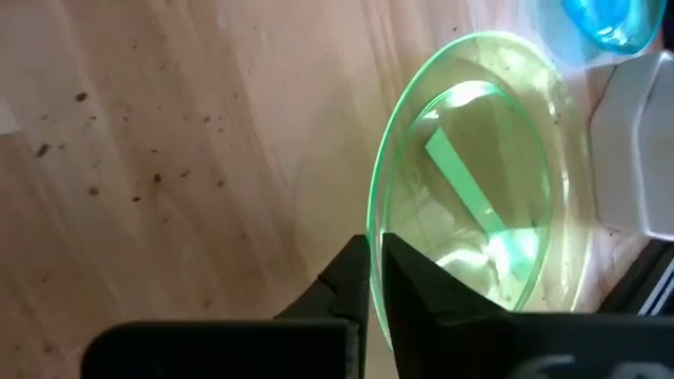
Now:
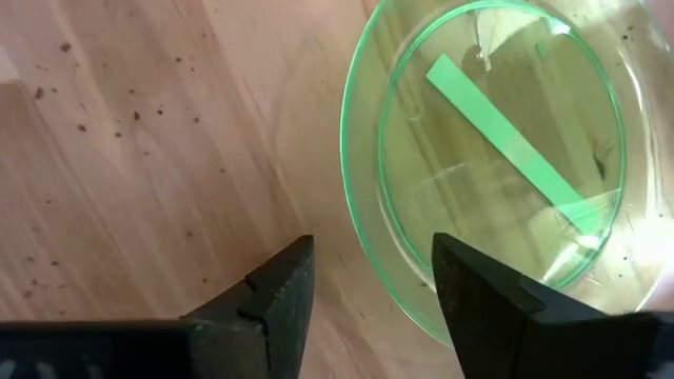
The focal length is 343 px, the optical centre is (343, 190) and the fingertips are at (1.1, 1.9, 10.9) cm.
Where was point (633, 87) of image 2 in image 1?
[558, 162]
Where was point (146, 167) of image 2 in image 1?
[165, 236]
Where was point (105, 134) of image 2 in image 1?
[121, 198]
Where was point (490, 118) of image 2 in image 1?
[465, 182]
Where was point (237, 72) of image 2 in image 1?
[265, 135]
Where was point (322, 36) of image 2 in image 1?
[346, 106]
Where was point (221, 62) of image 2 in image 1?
[250, 124]
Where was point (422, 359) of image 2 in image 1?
out of view
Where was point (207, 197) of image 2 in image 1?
[227, 262]
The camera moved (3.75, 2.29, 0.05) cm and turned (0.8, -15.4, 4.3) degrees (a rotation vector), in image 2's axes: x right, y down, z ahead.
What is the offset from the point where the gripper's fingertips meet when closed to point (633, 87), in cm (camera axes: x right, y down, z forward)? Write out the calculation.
Match in image 1: (558, 162)
Lens distortion: small
Corrected for the turn = (558, 162) rotated by (-0.8, 15.4, -4.3) degrees = (713, 136)
Disparity in x = 713 − 633 = 80 px
Pixels from centre = 713 − 343 = 370 px
Depth = (focal length × move right − pixels from centre × move ahead) / disparity = (343 × 3.75 − 370 × 0.05) / 80 = (1286.25 − 18.5) / 80 = 1267.75 / 80 = 15.8 cm
Right of the camera ≈ 13.5 cm
Down from the camera ≈ -4.8 cm
Offset = (right, down, depth) − fingertips = (13.5, -4.8, 15.8) − (1.1, 1.9, 10.9) = (12.4, -6.7, 4.9) cm
Between the fingers? no
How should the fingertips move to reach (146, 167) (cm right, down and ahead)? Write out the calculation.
Match in image 1: (165, 236)
Lens distortion: small
Corrected for the turn = (165, 236) rotated by (-0.8, 15.4, -4.3) degrees = (273, 245)
Disparity in x = 273 − 146 = 127 px
Pixels from centre = 273 − 343 = -70 px
Depth = (focal length × move right − pixels from centre × move ahead) / disparity = (343 × 3.75 − (-70) × 0.05) / 127 = (1286.25 − (-3.5)) / 127 = 1289.75 / 127 = 10.2 cm
Right of the camera = (x − centre x) × depth / focal length = (146 − 343) × 10.2 / 343 = -5.9 cm
Down from the camera = (y − centre y) × depth / focal length = (167 − 190) × 10.2 / 343 = -0.7 cm
Offset = (right, down, depth) − fingertips = (-5.9, -0.7, 10.2) − (1.1, 1.9, 10.9) = (-7.0, -2.6, -0.7) cm
Between the fingers? no
